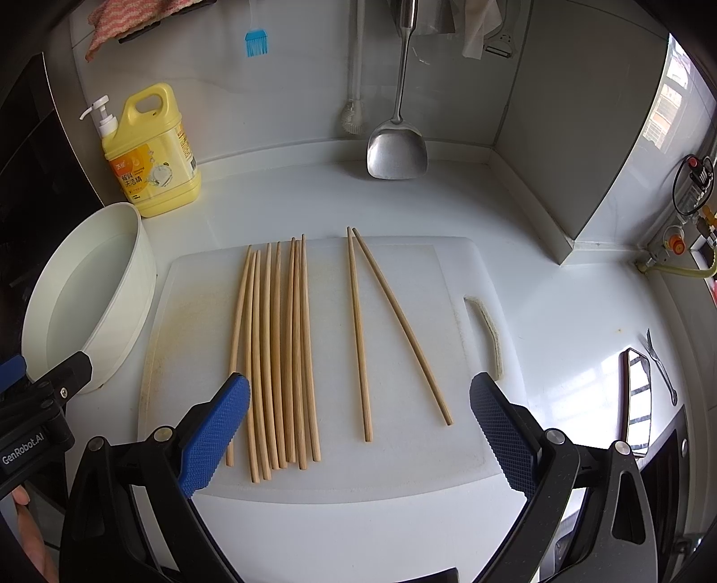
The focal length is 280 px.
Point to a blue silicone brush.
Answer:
(256, 43)

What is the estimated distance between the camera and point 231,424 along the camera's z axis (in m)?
0.09

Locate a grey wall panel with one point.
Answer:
(577, 135)

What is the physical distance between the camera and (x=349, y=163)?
42.6 centimetres

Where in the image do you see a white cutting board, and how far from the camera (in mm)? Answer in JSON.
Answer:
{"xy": [403, 462], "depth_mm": 198}

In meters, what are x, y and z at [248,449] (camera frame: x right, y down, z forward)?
(-0.093, 0.119, 0.196)

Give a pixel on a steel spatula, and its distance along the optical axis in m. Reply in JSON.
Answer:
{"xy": [397, 147], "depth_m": 0.355}

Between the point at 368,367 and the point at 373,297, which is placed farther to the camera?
the point at 373,297

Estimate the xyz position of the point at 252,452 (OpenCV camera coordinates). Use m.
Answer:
(-0.089, 0.121, 0.193)

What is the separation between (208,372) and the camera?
9.04 inches

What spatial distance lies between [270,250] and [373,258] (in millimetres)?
117

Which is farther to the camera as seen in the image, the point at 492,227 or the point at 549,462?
the point at 492,227

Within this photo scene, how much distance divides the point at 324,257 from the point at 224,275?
4.59 inches

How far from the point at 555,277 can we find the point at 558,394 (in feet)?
0.56

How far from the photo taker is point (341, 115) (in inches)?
14.50

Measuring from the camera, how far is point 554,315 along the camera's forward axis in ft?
0.94

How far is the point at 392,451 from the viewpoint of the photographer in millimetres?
203

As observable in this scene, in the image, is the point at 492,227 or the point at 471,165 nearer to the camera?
the point at 492,227

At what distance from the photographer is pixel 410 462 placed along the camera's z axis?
19.8 centimetres

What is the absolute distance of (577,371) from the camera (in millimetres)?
248

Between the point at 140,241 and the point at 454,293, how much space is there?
0.36m
